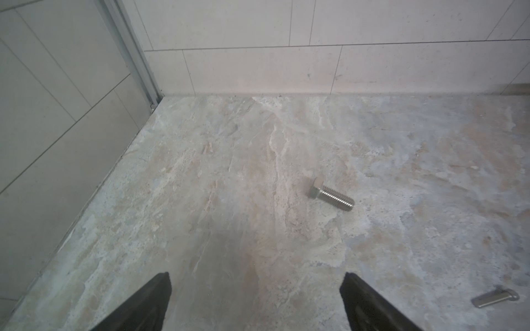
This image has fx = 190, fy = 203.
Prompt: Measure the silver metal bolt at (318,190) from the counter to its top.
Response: Around 18 millimetres.

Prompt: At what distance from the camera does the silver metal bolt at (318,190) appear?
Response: Around 211 millimetres.

